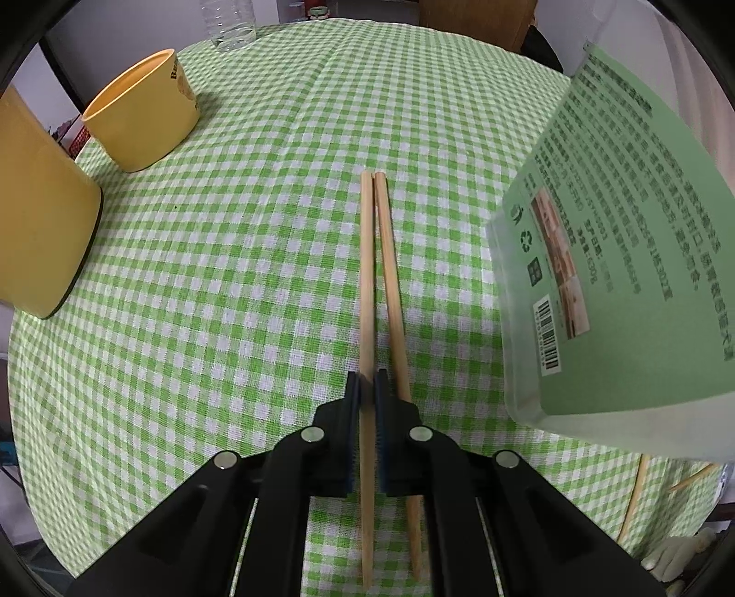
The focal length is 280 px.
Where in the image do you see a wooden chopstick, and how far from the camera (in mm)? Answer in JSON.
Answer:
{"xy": [366, 275], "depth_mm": 144}

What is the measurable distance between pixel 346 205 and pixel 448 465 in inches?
5.53

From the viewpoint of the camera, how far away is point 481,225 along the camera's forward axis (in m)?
0.157

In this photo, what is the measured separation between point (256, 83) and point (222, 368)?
0.257m

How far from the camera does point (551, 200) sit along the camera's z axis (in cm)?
8.6

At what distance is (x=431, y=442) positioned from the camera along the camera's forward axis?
0.234ft

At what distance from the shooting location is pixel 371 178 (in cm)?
16.1

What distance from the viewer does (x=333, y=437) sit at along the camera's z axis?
76 millimetres

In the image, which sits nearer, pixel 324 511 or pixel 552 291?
pixel 552 291

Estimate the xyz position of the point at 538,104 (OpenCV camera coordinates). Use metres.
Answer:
(0.193, -0.229, 0.205)

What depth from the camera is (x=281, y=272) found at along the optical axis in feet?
0.470

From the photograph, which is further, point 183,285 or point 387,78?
point 387,78

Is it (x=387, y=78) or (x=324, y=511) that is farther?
(x=387, y=78)

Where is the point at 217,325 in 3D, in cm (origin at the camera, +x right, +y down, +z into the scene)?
(-7.8, 0.8, 13.5)

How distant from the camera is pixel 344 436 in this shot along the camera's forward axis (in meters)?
0.076

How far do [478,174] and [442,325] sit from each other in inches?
4.40

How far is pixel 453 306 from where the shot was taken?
14.3cm

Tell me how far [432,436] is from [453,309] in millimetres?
82

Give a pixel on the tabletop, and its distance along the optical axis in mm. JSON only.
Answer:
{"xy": [229, 275], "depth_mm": 142}
